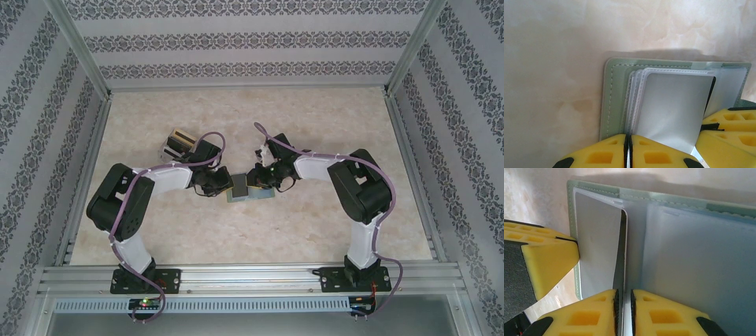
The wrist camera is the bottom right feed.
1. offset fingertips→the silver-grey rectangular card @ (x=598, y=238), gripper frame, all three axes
2 centimeters to the left, 2 centimeters up and 4 centimeters forward, gripper frame.
